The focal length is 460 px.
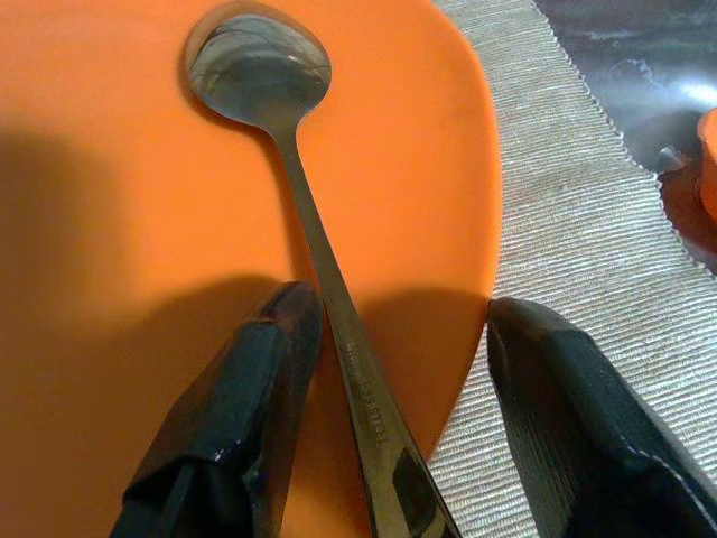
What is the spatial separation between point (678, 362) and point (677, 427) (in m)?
0.02

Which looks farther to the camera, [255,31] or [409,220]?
[255,31]

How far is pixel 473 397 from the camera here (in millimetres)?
107

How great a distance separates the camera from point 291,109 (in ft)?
0.45

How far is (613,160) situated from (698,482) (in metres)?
0.13

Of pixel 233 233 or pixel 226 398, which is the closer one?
pixel 226 398

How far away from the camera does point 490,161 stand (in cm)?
14.4

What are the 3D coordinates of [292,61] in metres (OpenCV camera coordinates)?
(-0.022, -0.066, 0.146)

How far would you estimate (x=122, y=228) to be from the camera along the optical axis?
12.0 centimetres

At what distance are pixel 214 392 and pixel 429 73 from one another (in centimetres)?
13.4

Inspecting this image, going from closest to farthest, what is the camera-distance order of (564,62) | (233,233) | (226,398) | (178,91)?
1. (226,398)
2. (233,233)
3. (178,91)
4. (564,62)

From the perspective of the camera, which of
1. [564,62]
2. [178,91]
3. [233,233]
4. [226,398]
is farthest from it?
[564,62]

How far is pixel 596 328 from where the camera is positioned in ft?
0.41

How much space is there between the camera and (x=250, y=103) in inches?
5.45

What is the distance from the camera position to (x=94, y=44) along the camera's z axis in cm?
14.8

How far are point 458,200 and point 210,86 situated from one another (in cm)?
8.4

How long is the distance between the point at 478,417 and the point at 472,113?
98mm

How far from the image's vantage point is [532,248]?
13.5 centimetres

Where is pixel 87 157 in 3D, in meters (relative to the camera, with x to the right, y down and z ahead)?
(-0.078, -0.031, 0.129)

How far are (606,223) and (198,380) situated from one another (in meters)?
0.13

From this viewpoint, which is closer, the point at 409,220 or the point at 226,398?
the point at 226,398

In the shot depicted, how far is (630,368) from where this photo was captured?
4.79 inches

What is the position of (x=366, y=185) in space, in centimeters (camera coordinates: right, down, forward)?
(0.2, -2.3, 13.0)
